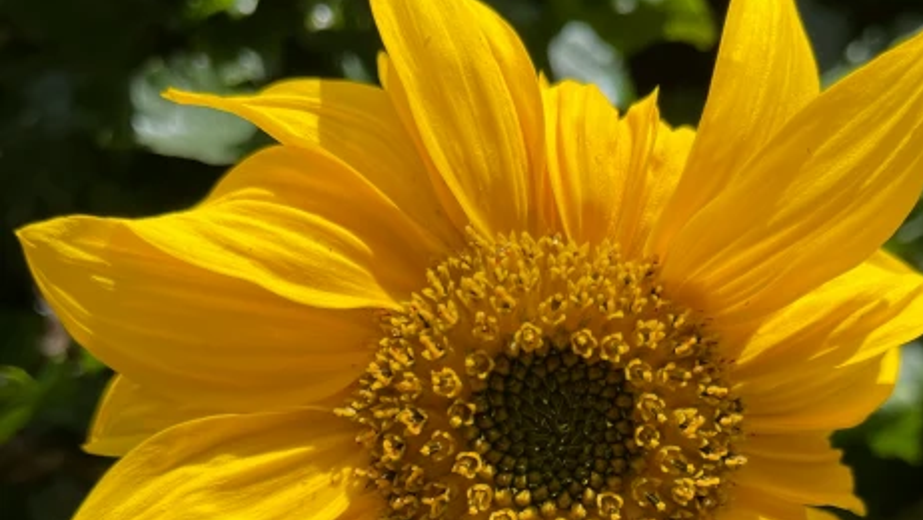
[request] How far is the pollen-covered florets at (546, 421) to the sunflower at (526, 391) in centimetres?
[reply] From the pollen-covered florets at (546, 421) to the sunflower at (526, 391) it is 0.5 cm.
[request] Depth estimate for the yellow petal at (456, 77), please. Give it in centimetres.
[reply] The depth of the yellow petal at (456, 77) is 28.3 cm.
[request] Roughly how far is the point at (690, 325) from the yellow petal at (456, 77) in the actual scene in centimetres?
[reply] The point at (690, 325) and the yellow petal at (456, 77) sit about 4.8 cm from each other.
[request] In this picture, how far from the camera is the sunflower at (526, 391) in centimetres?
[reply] The sunflower at (526, 391) has a depth from the camera of 30.5 cm.
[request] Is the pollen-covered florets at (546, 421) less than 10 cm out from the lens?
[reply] No
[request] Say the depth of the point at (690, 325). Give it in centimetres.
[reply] The estimated depth of the point at (690, 325) from the camera is 29.8 cm.
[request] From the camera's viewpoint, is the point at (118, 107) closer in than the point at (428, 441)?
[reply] No
